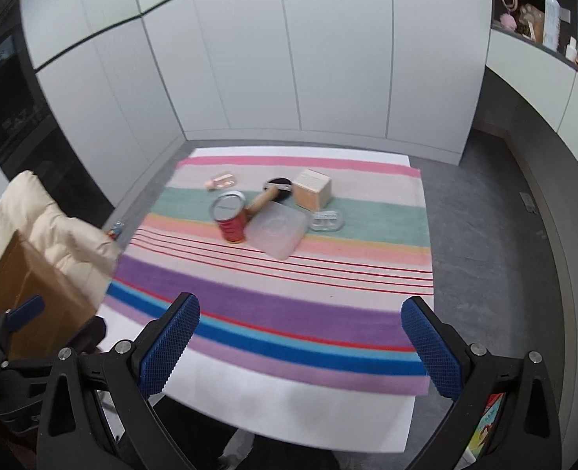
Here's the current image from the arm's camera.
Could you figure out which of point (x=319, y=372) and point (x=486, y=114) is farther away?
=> It would be point (x=486, y=114).
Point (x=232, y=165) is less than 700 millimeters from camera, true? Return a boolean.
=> True
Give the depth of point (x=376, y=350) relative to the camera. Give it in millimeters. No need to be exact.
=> Around 261 millimeters.
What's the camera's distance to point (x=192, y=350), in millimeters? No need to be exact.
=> 292 millimeters, roughly.
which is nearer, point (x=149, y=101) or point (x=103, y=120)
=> Point (x=103, y=120), by the look of it.
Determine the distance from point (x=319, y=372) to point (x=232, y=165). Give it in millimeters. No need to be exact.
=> Somewhere around 444 millimeters.
